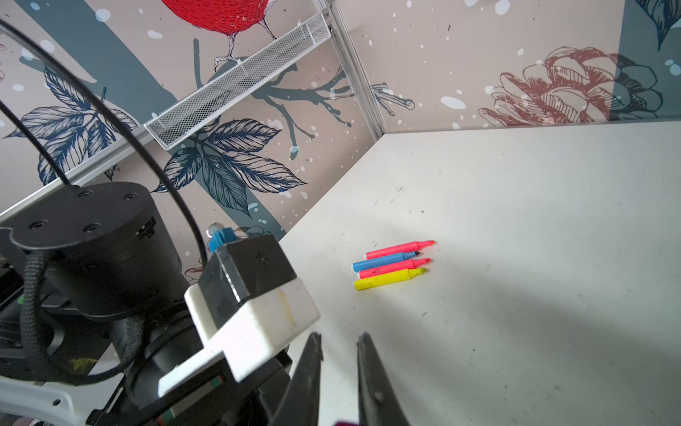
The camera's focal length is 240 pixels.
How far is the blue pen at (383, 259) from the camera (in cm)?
41.6
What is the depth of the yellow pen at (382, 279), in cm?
38.3
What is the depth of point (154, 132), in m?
0.46
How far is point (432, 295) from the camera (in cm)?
33.8
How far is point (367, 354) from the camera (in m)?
0.08
